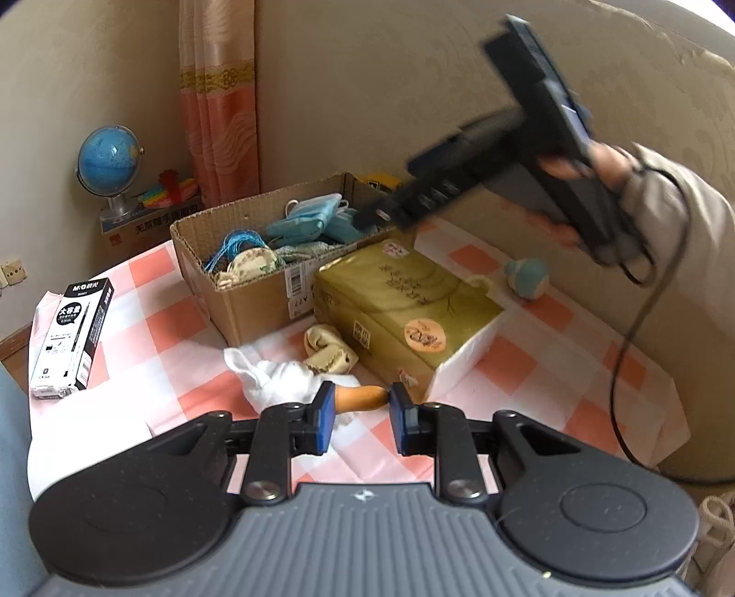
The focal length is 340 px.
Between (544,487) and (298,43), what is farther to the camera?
(298,43)

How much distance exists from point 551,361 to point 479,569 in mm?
310

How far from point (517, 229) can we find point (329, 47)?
0.466 meters

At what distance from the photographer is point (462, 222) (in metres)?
0.473

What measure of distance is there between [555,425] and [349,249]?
240 mm

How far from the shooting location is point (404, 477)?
216 millimetres

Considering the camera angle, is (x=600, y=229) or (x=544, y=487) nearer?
(x=544, y=487)

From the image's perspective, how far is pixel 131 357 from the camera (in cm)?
26.8

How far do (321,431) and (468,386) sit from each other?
201 millimetres

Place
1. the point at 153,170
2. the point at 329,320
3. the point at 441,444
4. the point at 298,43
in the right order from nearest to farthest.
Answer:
1. the point at 441,444
2. the point at 329,320
3. the point at 298,43
4. the point at 153,170

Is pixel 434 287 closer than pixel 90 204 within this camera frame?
Yes

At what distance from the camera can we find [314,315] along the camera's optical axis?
32.5cm

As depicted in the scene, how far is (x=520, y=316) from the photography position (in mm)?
344

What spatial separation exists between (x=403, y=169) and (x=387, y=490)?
0.524m

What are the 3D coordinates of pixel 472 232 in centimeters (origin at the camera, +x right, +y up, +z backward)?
(15.6, 11.0, -46.7)

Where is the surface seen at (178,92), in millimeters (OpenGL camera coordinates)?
(-622, 722, -848)

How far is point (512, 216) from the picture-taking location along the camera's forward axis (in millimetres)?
411

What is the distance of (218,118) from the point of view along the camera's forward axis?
670mm

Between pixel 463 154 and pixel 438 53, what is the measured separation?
0.331m

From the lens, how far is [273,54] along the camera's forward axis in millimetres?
605

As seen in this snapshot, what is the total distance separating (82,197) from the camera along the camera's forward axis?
0.791 metres

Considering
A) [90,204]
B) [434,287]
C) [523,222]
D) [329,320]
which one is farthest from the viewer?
[90,204]

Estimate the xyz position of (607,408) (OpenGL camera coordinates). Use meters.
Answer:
(0.234, -0.095, -0.257)
